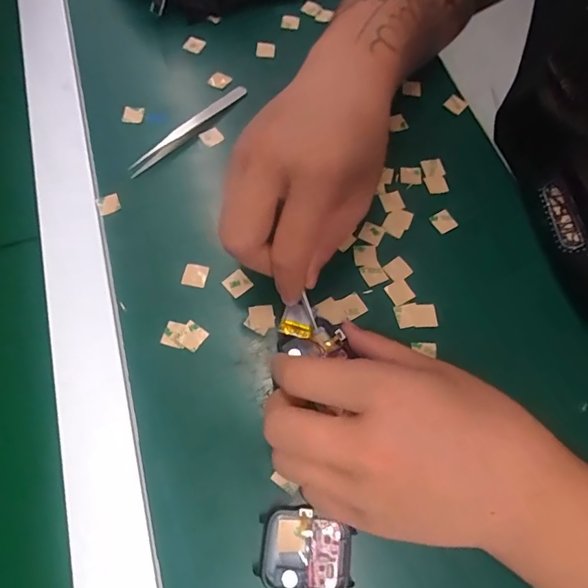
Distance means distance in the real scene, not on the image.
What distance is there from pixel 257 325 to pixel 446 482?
0.139 m

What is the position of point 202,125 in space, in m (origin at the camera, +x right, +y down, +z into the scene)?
(-0.070, -0.130, 0.337)

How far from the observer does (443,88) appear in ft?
1.181

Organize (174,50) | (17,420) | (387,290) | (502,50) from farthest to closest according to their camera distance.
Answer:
1. (17,420)
2. (502,50)
3. (174,50)
4. (387,290)

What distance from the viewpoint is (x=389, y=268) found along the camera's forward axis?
294 mm

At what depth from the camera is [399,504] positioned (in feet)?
0.611

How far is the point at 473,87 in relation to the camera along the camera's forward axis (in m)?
0.824

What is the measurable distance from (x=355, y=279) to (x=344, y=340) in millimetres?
48

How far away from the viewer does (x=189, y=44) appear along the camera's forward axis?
14.79 inches

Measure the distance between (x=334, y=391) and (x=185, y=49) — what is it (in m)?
0.331

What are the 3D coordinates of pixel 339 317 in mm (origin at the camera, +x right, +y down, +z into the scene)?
(29, 15, 280)

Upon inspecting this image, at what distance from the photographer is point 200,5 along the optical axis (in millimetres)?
391

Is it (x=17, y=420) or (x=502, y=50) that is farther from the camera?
(x=17, y=420)

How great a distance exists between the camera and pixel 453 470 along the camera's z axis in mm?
182

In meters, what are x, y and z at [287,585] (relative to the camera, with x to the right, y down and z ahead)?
(-0.003, 0.141, 0.212)

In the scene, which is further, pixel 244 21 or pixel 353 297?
pixel 244 21

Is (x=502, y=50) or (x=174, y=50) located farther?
(x=502, y=50)

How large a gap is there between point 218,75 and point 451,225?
222mm

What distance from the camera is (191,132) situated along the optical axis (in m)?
0.332

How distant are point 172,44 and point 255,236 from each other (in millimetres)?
260

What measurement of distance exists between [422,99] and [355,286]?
18.3 centimetres

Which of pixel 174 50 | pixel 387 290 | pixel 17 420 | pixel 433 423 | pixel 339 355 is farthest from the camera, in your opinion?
pixel 17 420

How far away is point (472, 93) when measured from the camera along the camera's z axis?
2.708ft
